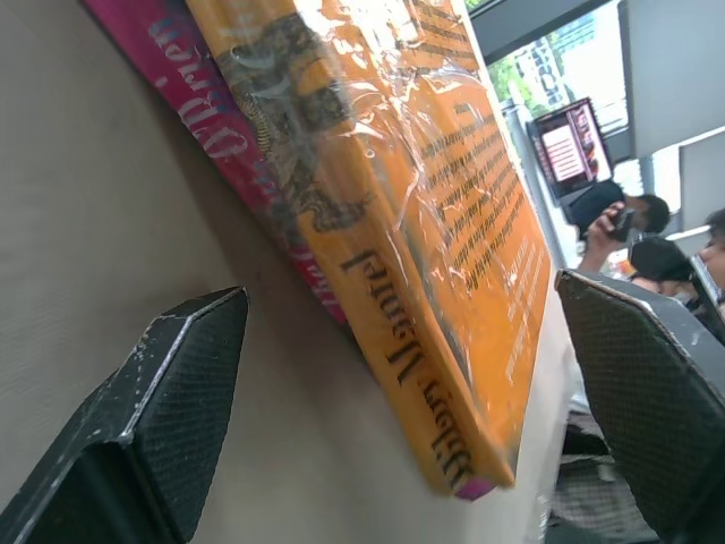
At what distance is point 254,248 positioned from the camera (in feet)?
0.392

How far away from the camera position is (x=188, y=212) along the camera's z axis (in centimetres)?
10.6

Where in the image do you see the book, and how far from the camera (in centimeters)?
(452, 272), 10.7 centimeters

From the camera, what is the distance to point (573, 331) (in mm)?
96

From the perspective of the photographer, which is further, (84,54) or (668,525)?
(84,54)

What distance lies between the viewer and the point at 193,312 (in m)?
0.075

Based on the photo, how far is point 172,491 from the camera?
0.208 ft

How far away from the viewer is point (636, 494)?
0.235 feet

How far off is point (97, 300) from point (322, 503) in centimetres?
7.0

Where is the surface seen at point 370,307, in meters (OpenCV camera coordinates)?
(0.002, 0.007, 0.091)

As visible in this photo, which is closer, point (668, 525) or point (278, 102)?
point (668, 525)

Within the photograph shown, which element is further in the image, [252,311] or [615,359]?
[252,311]

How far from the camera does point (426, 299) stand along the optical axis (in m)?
0.090

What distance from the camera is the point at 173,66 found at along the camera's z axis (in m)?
0.099

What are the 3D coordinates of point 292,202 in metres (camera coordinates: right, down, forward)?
(-0.014, -0.014, 0.090)

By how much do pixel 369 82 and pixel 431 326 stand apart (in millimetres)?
53

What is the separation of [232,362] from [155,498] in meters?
0.030

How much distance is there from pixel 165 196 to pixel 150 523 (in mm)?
69
